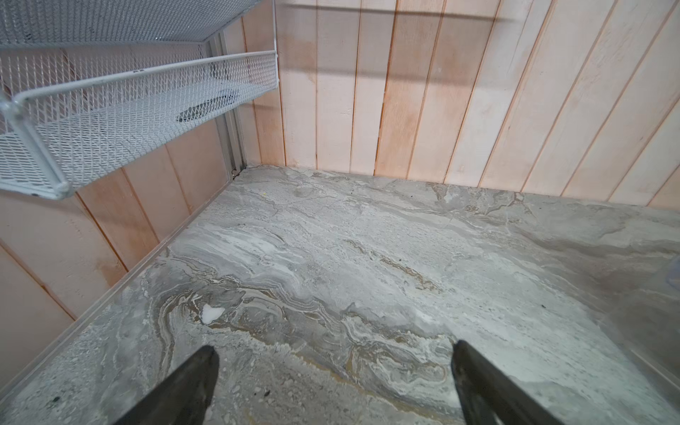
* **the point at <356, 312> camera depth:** 23 cm.
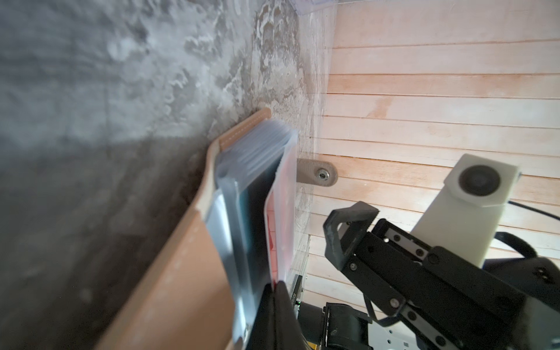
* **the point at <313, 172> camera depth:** 15 cm.
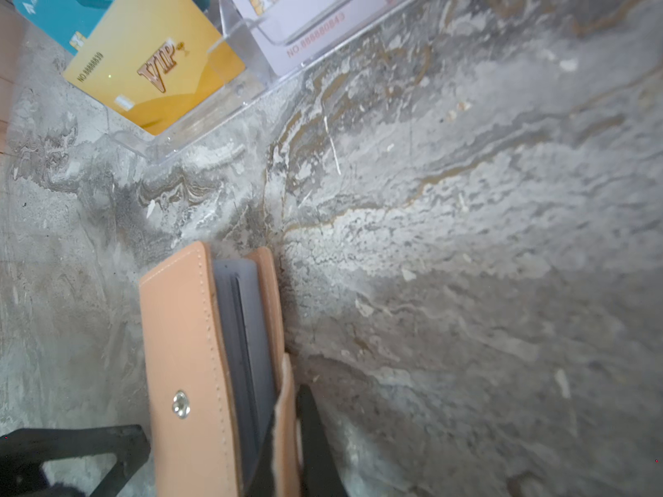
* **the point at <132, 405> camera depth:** 16 cm.
